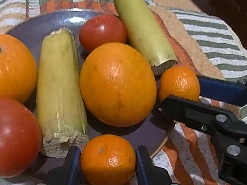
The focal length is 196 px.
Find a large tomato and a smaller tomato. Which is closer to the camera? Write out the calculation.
Large tomato: pixel (3, 137), depth ≈ 9.3 cm
Smaller tomato: pixel (103, 32), depth ≈ 16.7 cm
Comparison: 9.3 < 16.7
Closer to the camera: large tomato
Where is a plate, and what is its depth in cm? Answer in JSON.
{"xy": [51, 23], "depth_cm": 20.2}
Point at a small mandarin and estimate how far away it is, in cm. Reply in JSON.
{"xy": [107, 161], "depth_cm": 10.5}
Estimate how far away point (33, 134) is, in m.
0.107
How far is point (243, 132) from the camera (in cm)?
8.3
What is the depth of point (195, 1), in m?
1.666
